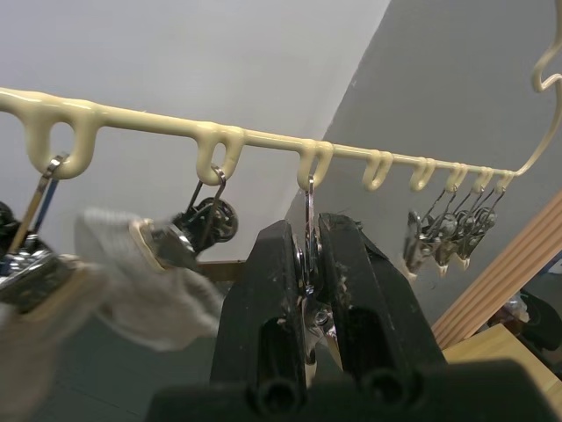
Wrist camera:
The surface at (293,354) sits 0.06 meters from the camera.
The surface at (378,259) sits 0.08 meters from the camera.
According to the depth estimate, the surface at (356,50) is 0.91 meters from the camera.
